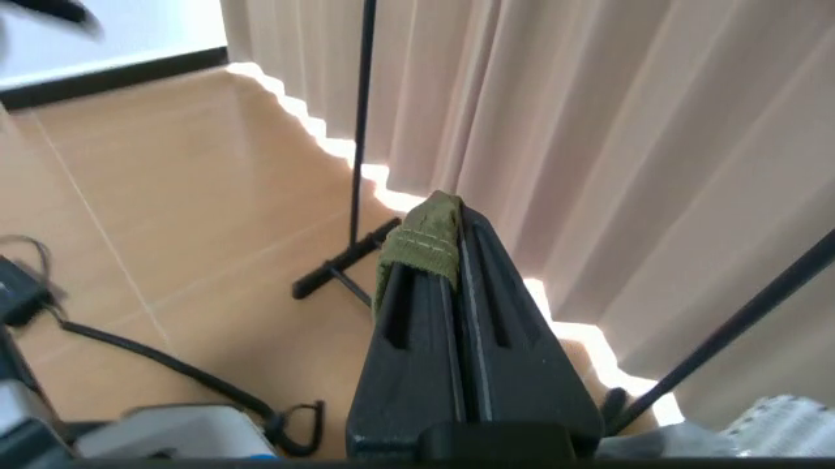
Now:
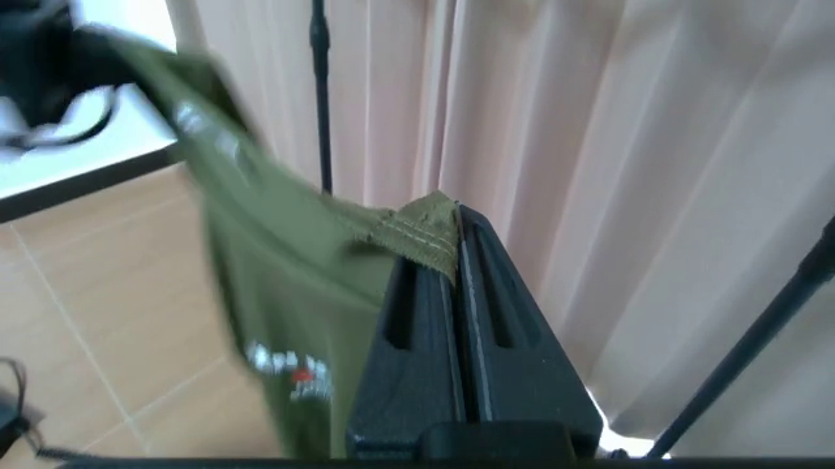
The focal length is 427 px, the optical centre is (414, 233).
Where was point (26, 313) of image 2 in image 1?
[50, 199]
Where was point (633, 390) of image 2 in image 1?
[643, 335]
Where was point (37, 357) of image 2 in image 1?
[60, 241]
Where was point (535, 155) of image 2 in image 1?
[588, 77]
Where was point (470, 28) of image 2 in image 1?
out of view
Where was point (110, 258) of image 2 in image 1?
[132, 156]
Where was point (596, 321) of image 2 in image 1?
[620, 262]
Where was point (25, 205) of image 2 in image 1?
[48, 95]
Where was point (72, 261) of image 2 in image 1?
[94, 154]
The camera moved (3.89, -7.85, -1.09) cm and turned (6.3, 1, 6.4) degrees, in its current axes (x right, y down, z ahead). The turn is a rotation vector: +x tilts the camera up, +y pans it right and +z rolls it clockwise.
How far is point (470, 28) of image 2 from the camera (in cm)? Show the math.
In image 1: out of view, so can't triangulate
Depth ~ 73.0 cm
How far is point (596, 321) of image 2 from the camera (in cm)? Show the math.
In image 1: (620, 262)
Lens distortion: small
Without the rotation = (620, 262) rotated by (-6.3, -1, -6.4) degrees = (618, 286)
Disparity in y = 286 - 321 = -35 px
Pixels from centre = 286 - 233 = 53 px
Depth = (focal length * move down - pixels from centre * move ahead) / disparity = (427 * (-7.85) - 53 * (-1.09)) / (-35) = (-3351.95 - (-57.77)) / (-35) = -3294.18 / (-35) = 94.1 cm
